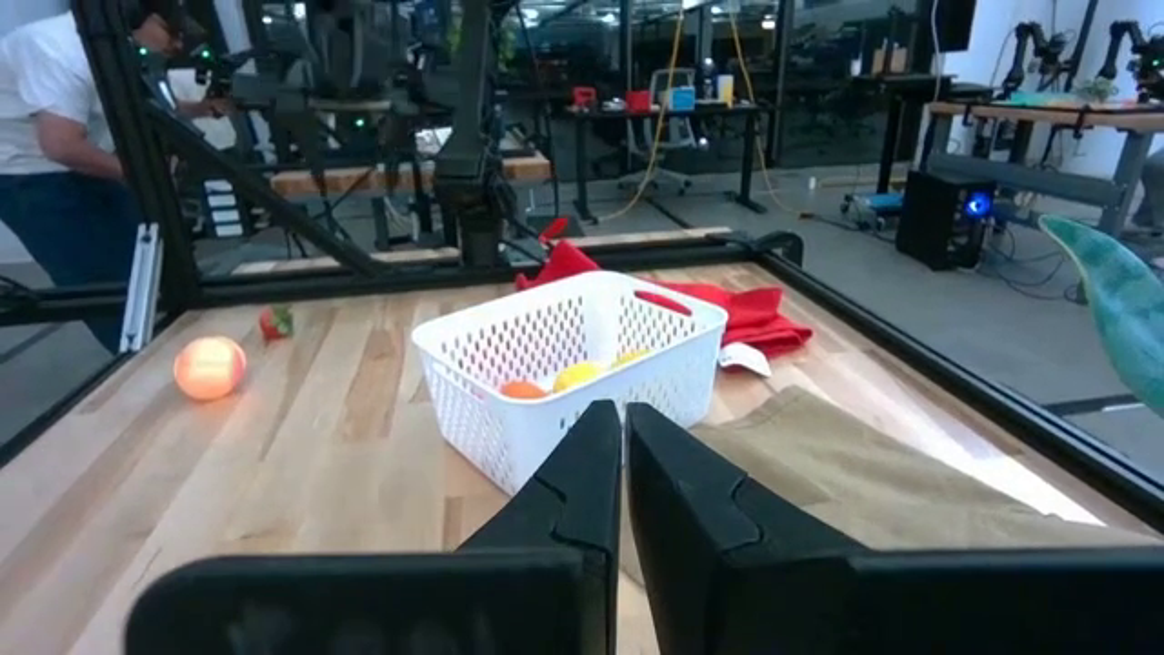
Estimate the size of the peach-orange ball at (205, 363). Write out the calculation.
True span ≈ 5.3 cm
Edge pixels: (187, 345), (232, 390)
Span in pixels = sqrt((232 - 187)^2 + (390 - 345)^2) = 64 px
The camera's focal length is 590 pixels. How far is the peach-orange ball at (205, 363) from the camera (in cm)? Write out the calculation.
Distance = focal length * true span / span in pixels = 590 * 5.3 / 64 = 48.9 cm
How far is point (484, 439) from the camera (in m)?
0.374
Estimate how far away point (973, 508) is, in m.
0.332
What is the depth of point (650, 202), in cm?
413.3
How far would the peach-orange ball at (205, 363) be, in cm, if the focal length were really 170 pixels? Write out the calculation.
Distance = focal length * true span / span in pixels = 170 * 5.3 / 64 = 14.1 cm
